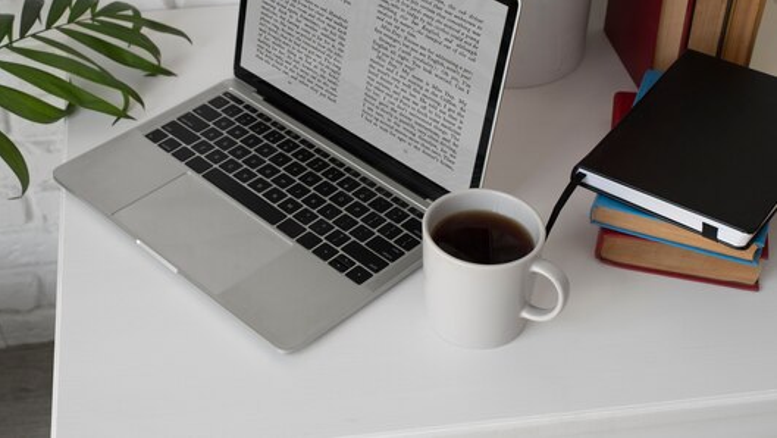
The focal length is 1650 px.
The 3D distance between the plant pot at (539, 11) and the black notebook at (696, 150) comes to 0.7 ft.
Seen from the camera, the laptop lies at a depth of 4.5 ft.
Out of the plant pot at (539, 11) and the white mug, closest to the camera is the white mug.
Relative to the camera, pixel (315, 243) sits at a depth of 4.2 ft.
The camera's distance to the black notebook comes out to 4.1 ft.
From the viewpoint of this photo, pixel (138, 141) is 4.5 ft away.
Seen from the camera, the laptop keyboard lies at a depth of 4.3 ft.
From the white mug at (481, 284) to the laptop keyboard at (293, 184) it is 0.7 ft.
